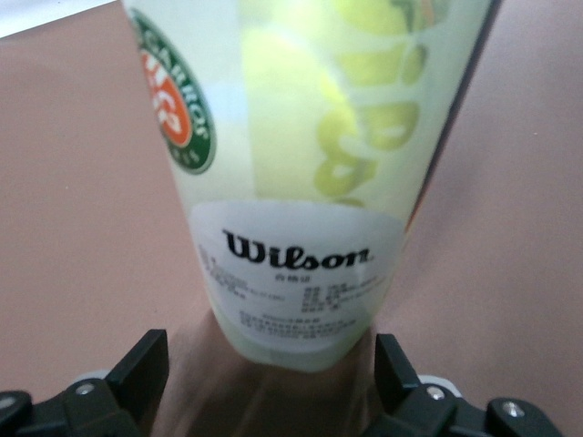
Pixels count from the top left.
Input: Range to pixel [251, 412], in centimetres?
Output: 13.7 cm.
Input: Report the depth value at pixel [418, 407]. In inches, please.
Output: 3.9 in.
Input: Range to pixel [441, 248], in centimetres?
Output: 19.6 cm.
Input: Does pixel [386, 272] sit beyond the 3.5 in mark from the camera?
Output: Yes.
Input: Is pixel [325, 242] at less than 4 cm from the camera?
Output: No.
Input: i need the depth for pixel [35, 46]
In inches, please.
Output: 14.5 in.
